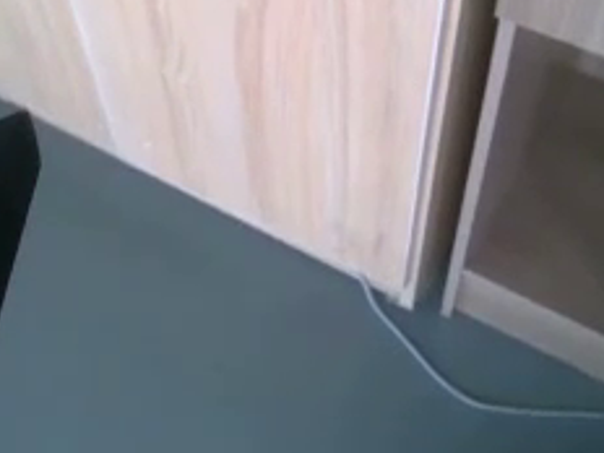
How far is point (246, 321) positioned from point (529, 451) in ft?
1.288

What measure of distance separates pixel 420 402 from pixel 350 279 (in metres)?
0.194

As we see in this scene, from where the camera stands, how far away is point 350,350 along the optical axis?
1147mm

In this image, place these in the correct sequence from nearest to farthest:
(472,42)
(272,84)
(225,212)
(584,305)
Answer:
1. (472,42)
2. (272,84)
3. (584,305)
4. (225,212)

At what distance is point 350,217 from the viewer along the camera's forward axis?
3.341 feet

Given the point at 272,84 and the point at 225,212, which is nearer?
the point at 272,84

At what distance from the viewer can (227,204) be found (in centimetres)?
113.9

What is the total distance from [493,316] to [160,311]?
0.441m

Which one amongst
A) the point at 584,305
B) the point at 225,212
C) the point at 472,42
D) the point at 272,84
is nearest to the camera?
the point at 472,42

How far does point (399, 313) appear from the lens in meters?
1.176

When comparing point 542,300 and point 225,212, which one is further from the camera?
point 225,212

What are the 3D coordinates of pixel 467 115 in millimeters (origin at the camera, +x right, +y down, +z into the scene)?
(168, -113, 878)

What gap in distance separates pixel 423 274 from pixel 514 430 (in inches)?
8.89

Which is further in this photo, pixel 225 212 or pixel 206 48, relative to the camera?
pixel 225 212

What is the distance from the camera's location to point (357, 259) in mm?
1079

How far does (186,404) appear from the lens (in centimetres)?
110.4

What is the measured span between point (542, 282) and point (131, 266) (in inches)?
21.75

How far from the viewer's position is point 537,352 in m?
1.146

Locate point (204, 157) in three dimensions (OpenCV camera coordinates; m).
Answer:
(-0.123, -0.086, 1.075)

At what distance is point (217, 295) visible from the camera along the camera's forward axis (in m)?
1.189

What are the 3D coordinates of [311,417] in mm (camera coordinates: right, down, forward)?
(10, 239, 1098)

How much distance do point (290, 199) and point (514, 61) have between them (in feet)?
1.207

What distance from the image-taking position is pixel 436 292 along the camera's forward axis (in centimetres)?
117.7
